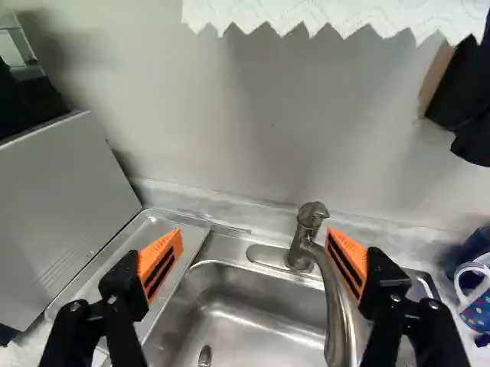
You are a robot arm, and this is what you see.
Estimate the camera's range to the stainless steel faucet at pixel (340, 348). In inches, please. 7.4 inches
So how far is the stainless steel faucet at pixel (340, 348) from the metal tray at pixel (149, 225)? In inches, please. 21.4 inches
